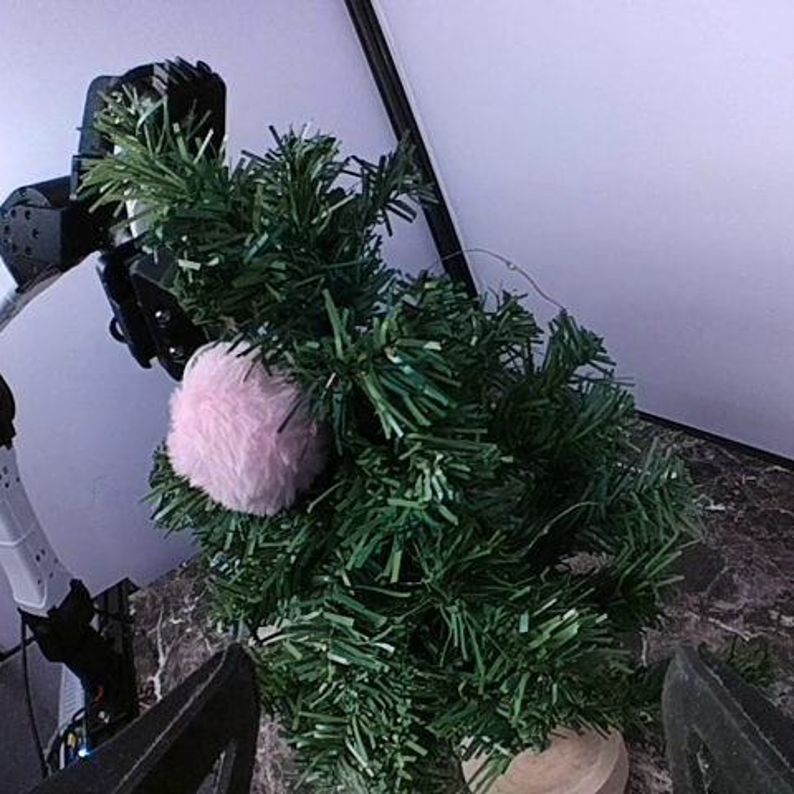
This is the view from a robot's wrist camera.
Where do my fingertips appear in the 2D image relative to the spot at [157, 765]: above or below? Above.
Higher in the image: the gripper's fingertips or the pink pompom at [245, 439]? The pink pompom at [245, 439].
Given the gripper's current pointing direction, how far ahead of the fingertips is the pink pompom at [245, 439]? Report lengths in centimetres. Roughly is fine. 8 cm.
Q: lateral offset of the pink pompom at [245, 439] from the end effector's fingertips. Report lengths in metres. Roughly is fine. Left by 0.06 m.
